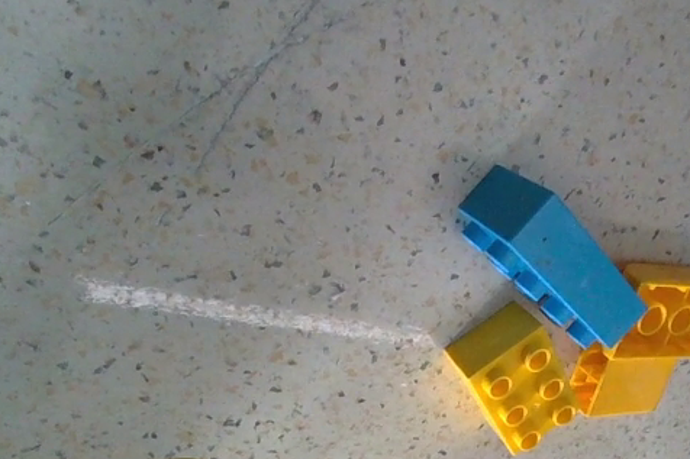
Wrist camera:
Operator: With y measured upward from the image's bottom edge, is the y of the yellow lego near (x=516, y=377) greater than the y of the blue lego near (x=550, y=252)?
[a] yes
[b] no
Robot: b
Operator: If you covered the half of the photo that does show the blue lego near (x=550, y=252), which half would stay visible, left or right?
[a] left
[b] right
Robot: a
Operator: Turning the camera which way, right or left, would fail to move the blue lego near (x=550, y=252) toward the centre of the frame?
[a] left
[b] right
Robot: a
